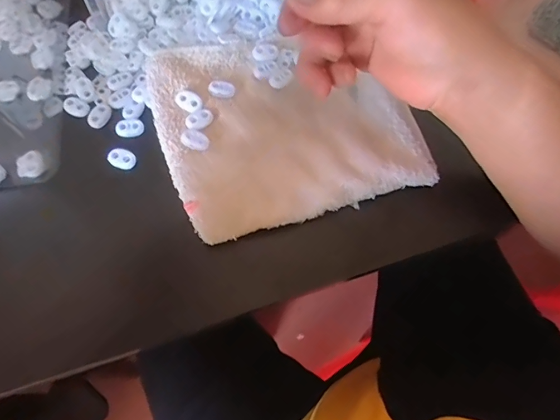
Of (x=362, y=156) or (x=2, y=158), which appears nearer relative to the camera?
(x=362, y=156)

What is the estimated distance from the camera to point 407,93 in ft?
0.877

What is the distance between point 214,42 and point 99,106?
4.41 inches

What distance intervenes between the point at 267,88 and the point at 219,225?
0.127 m

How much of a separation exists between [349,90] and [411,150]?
72 mm

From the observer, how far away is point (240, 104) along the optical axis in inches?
13.51

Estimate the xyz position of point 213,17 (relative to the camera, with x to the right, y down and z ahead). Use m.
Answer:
(-0.058, -0.169, 0.363)

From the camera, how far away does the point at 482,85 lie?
0.783 ft

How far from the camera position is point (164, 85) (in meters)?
0.338

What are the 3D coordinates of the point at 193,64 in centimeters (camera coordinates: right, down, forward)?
(-7.3, -12.2, 34.7)

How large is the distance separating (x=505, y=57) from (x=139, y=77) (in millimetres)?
283

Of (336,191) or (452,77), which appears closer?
(452,77)

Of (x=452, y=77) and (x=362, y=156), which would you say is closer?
(x=452, y=77)

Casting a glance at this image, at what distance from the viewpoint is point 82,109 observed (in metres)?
0.352

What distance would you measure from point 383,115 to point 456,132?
6.7 centimetres

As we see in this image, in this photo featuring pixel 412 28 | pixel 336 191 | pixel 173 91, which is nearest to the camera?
pixel 412 28

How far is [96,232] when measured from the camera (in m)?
0.375

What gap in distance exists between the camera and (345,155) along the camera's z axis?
0.311 metres

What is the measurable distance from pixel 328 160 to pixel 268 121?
0.063 metres

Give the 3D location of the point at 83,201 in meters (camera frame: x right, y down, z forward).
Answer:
(-0.174, -0.007, 0.366)

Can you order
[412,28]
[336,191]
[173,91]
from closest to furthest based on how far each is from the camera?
1. [412,28]
2. [336,191]
3. [173,91]

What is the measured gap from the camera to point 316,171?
31.0cm

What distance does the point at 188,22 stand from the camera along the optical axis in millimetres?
371
